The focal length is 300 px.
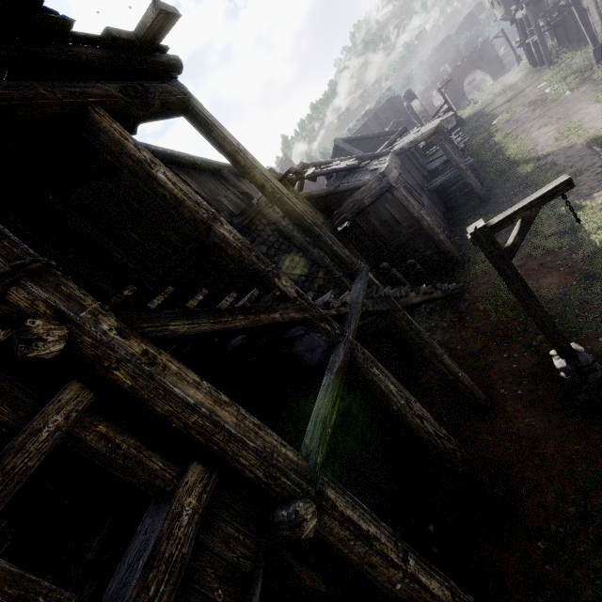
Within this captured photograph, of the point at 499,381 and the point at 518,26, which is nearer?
the point at 499,381

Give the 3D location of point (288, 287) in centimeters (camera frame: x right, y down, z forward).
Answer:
(-20, -21, 464)

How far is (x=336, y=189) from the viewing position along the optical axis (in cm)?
1402

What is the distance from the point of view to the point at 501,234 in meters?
13.4

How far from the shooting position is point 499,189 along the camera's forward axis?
1647 cm

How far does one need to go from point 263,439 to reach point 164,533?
108cm

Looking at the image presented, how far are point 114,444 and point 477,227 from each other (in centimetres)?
592

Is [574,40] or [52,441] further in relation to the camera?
[574,40]

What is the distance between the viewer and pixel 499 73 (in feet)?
145

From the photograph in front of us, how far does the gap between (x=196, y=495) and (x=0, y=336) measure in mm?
1993

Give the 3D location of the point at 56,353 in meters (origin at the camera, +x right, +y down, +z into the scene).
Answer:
(-1.86, 0.40, 2.29)

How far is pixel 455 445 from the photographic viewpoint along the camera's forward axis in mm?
5562

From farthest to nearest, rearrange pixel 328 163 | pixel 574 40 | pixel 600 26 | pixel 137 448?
pixel 574 40, pixel 600 26, pixel 328 163, pixel 137 448

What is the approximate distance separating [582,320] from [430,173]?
52.9ft

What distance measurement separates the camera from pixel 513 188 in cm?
1560

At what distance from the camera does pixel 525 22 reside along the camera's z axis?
2586 cm

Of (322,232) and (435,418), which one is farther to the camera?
(435,418)

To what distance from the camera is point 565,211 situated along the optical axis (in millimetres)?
11258

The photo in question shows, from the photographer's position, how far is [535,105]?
68.6ft

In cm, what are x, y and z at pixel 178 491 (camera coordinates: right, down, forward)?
(-104, 161, 254)

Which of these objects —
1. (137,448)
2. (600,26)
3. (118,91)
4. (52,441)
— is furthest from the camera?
(600,26)

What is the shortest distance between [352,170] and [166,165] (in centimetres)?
1089

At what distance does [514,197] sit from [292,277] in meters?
13.1
